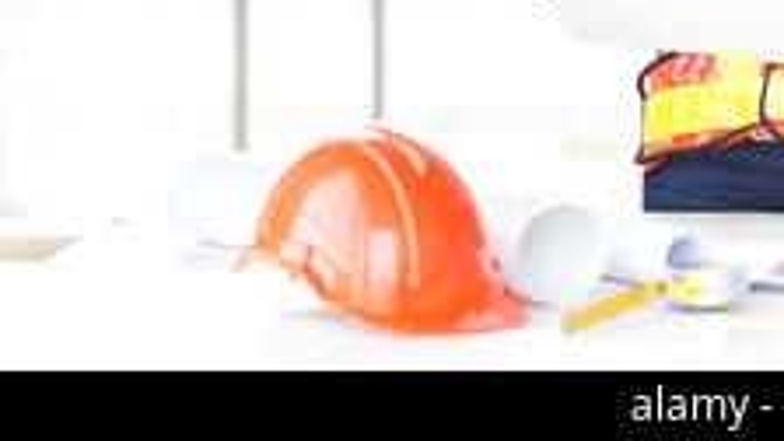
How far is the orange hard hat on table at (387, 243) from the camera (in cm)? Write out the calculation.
Opposite edges: (249, 252), (494, 254)
Actual size ≈ 25.3 cm
Apparent size = √((494 - 249)² + (254 - 252)²) = 245 px
Focal length ≈ 3600 px
Depth = focal length × actual size / apparent size = 3600 × 25.3 / 245 = 371.8 cm
